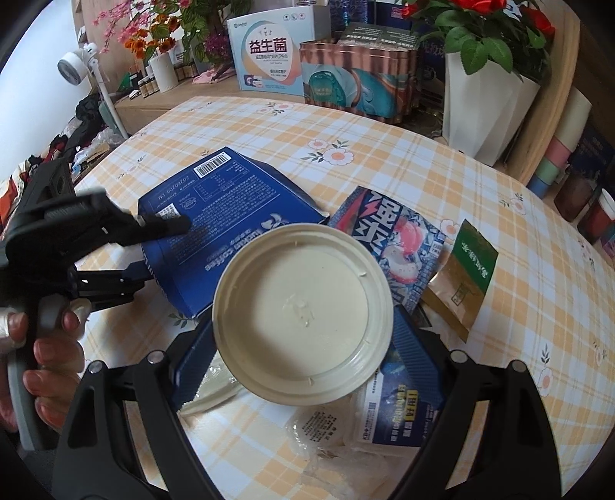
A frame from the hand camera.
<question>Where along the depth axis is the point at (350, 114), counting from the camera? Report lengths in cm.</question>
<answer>About 35.4 cm</answer>
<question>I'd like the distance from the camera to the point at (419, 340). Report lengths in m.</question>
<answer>About 0.082 m</answer>
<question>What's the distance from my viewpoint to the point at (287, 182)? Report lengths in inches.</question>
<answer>About 8.0 in</answer>
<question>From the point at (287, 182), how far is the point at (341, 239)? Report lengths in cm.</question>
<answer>About 11.0 cm</answer>
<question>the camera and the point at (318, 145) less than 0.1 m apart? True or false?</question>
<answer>False</answer>
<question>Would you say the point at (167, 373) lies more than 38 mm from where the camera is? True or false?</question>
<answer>True</answer>
